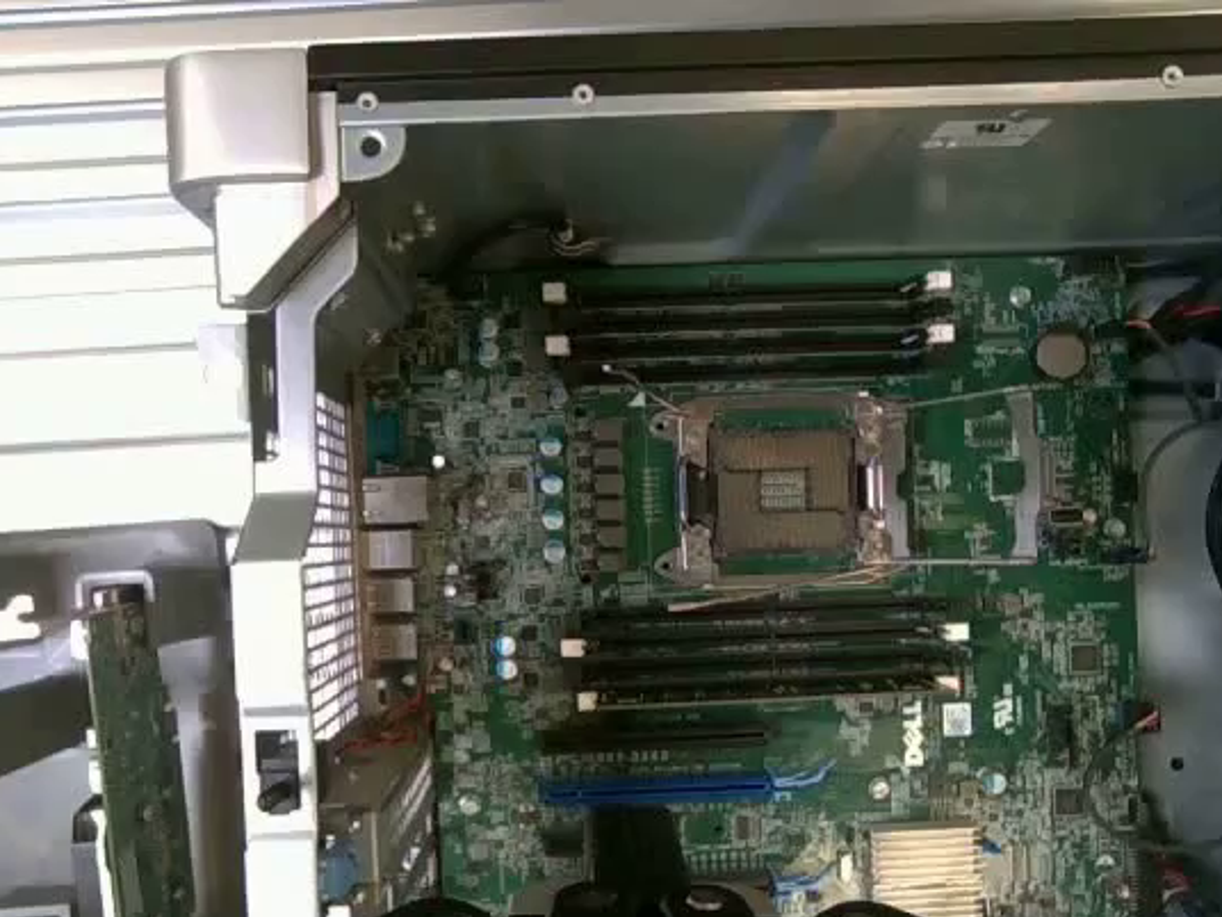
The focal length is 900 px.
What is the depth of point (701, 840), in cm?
35.8
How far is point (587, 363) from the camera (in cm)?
35.1
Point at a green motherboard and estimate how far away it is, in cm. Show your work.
Location: (546, 427)
Endpoints: (418, 633), (1134, 625)
Size in pixels = sqrt((1134 - 418)^2 + (633 - 625)^2) = 716 px
Real size: about 28.5 cm
Distance from the camera = focal length * real size / size in pixels = 900 * 28.5 / 716 = 35.8 cm
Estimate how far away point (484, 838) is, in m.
0.36
